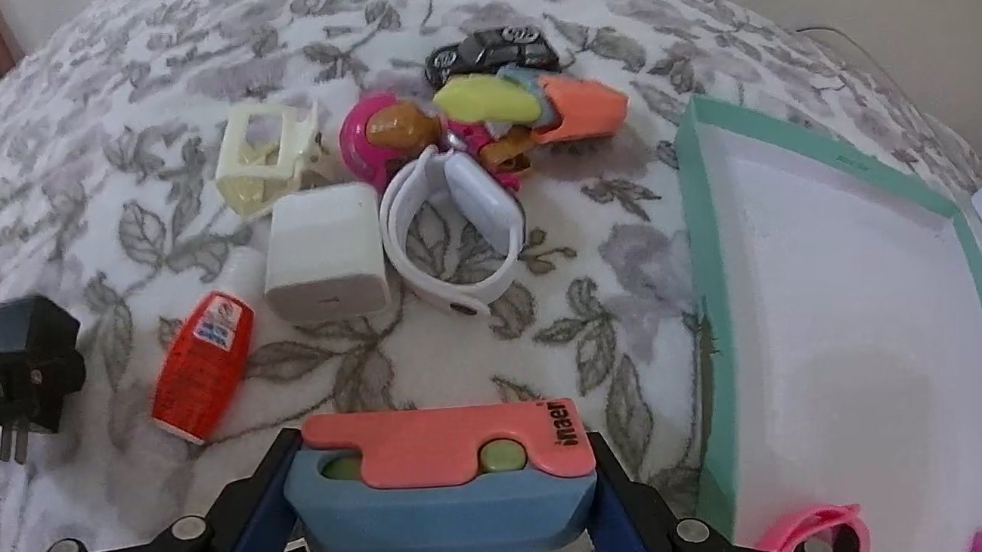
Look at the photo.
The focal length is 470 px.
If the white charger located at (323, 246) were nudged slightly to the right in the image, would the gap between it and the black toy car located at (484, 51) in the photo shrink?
Yes.
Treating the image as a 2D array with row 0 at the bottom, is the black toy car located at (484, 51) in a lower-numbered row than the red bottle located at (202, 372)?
No.
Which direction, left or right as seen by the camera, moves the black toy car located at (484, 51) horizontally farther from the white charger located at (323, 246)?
Right.
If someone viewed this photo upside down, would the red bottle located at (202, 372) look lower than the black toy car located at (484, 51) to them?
No.
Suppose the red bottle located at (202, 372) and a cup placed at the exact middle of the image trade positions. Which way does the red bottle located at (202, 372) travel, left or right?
Right.
